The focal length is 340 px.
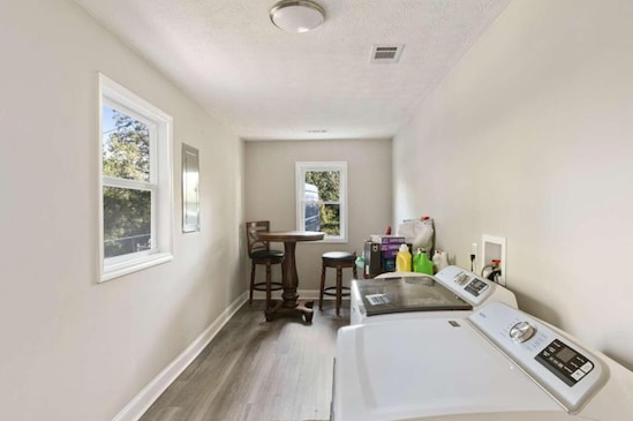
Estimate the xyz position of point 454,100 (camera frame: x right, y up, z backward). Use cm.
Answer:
(96, 76, -237)

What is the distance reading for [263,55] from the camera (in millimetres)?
2198

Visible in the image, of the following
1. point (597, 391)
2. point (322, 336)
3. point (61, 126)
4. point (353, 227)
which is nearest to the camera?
point (597, 391)

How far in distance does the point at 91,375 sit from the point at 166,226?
1.14 meters

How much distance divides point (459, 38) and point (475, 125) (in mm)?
498

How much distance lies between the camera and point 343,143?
503cm

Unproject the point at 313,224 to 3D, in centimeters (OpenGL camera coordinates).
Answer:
(-5, -21, -514)

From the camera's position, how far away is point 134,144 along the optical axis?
7.81 feet

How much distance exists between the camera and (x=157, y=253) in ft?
8.56

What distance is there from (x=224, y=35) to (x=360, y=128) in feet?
8.38

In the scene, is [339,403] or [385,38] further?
[385,38]

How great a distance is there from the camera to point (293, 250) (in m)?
4.09

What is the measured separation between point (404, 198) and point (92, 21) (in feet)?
10.7

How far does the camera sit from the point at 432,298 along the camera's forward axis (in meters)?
1.62

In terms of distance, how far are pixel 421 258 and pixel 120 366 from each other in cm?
211

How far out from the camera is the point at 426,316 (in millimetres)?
1411

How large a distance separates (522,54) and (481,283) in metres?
1.04

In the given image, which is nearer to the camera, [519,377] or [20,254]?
[519,377]

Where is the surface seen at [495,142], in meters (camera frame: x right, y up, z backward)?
(0.93, 0.35, -1.76)

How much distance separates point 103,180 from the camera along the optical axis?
192 cm

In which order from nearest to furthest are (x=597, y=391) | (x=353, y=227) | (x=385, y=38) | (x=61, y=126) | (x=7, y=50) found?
(x=597, y=391) < (x=7, y=50) < (x=61, y=126) < (x=385, y=38) < (x=353, y=227)

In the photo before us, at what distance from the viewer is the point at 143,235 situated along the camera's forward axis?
8.12 ft

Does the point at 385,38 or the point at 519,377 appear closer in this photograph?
the point at 519,377
